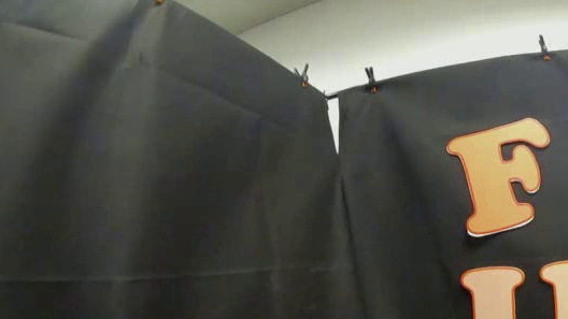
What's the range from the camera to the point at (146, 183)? Roughly 0.508m.
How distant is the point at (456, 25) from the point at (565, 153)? Roughly 0.751m.
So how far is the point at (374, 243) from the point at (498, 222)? Roughly 0.345m.
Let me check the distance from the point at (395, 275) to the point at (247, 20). Roughly 1.912m.
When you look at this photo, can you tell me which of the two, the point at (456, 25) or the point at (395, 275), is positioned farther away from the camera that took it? The point at (456, 25).
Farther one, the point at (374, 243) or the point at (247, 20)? The point at (247, 20).
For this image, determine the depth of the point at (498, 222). Roughly 0.712m.
